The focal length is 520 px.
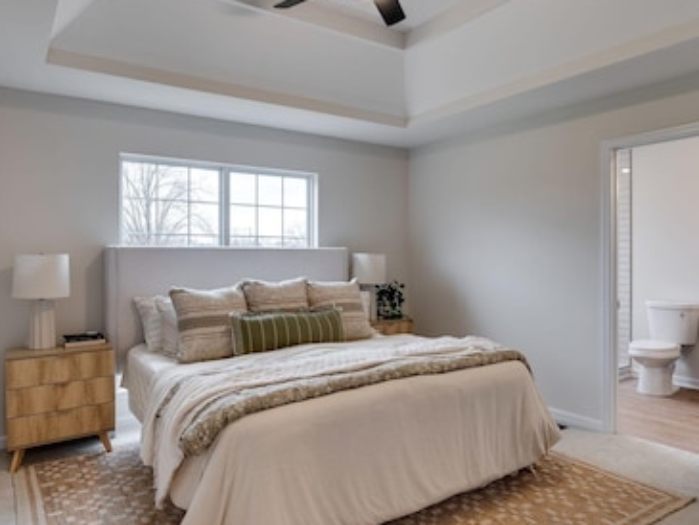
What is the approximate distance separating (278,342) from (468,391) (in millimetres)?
1214

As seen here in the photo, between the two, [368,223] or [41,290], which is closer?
[41,290]

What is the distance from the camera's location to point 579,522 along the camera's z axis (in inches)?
102

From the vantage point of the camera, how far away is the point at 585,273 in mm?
4031

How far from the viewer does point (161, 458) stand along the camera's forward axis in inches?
90.2

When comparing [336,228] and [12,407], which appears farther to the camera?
[336,228]

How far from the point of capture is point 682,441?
3.78 meters

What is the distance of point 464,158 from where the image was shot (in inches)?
194

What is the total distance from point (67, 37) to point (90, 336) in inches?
73.9

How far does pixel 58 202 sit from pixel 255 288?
154 centimetres

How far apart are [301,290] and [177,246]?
1.09 m

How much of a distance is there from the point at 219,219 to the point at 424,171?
7.20 feet

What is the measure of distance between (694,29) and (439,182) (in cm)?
249

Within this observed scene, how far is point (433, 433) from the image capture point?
8.62ft

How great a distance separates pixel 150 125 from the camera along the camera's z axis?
3.92m

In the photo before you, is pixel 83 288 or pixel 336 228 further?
pixel 336 228

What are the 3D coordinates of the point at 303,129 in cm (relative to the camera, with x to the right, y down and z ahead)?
(-43, -120, 463)

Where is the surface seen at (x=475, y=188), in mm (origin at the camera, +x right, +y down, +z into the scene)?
(1141, -679, 4829)

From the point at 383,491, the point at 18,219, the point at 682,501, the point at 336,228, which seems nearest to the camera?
the point at 383,491

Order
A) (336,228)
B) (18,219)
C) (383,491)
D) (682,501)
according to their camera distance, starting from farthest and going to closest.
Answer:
(336,228) → (18,219) → (682,501) → (383,491)

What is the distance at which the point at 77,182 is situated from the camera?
11.8 feet

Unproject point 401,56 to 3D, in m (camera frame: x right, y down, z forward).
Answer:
(0.40, -1.64, 4.13)

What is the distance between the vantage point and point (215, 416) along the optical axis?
207 cm
